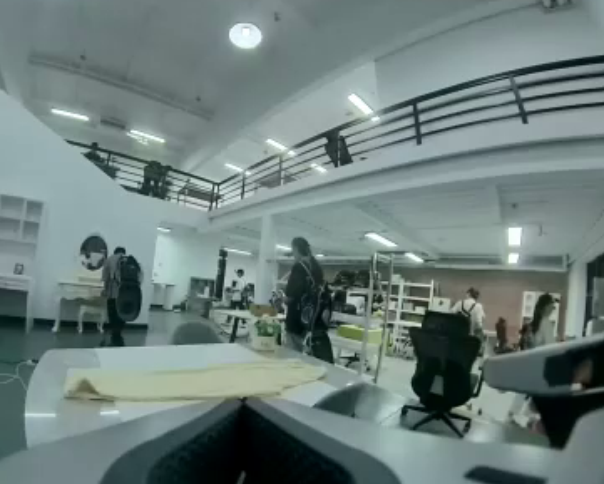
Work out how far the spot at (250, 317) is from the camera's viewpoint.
Somewhere near 2.313 m.
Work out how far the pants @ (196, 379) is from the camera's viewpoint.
Somewhere near 0.684 m.
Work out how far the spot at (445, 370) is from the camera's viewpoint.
Somewhere near 1.668 m.
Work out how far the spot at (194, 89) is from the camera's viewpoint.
Somewhere near 5.764 m.
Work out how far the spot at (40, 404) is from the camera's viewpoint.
Somewhere near 0.304 m.
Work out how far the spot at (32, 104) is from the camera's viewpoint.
Somewhere near 4.239 m.
